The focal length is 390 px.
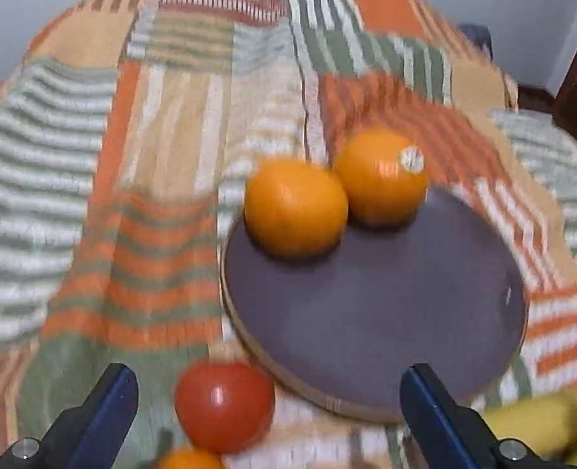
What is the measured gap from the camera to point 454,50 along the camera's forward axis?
0.510 meters

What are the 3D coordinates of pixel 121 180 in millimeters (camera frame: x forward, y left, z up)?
(266, 121, 41)

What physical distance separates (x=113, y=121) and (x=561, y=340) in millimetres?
399

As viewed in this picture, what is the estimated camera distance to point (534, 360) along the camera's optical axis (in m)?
0.200

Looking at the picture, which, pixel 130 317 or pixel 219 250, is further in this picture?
pixel 219 250

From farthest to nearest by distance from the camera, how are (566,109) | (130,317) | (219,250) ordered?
(566,109) > (219,250) > (130,317)

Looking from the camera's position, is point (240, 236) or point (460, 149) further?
point (460, 149)

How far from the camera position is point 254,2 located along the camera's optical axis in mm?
470

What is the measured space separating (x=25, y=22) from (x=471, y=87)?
1.294 meters

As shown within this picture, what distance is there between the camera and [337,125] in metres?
0.335

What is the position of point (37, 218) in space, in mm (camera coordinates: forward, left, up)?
(241, 180, 15)

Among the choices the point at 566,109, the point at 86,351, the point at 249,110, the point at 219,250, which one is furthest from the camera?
the point at 566,109

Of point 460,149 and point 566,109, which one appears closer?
point 460,149

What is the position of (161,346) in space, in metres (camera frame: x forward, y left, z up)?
(0.201, 0.069, -0.061)

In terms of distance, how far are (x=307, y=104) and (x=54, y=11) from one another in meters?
1.151

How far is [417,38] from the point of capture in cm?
49.1

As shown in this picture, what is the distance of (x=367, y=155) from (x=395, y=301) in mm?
92

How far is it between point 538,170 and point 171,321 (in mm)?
363

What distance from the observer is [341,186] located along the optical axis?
9.44 inches

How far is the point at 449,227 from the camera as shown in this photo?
0.269m

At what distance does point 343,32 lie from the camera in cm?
45.9

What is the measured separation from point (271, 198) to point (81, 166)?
17.5 centimetres

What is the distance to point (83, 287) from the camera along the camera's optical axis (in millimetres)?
198
